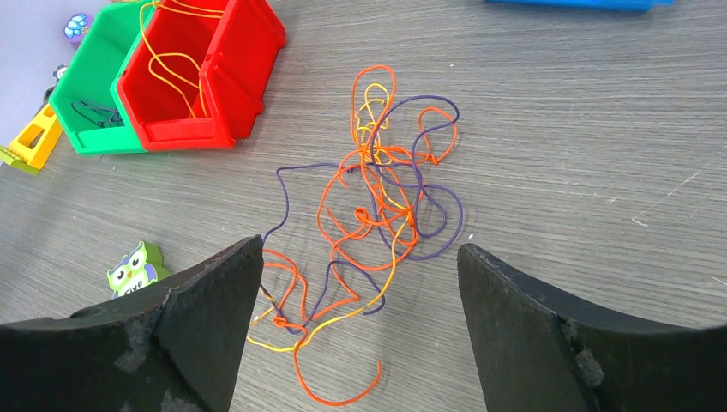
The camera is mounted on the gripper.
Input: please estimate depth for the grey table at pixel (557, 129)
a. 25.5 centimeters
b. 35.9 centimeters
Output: a. 25.5 centimeters
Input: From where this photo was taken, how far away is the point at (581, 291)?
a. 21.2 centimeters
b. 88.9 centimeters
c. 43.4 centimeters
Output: a. 21.2 centimeters
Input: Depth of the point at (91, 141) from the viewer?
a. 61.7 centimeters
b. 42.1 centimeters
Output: b. 42.1 centimeters
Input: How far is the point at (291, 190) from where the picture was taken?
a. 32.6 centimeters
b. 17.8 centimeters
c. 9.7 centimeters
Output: a. 32.6 centimeters
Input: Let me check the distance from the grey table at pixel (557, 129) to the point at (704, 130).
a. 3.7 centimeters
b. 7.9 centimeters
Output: b. 7.9 centimeters
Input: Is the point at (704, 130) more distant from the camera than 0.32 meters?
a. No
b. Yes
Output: a. No
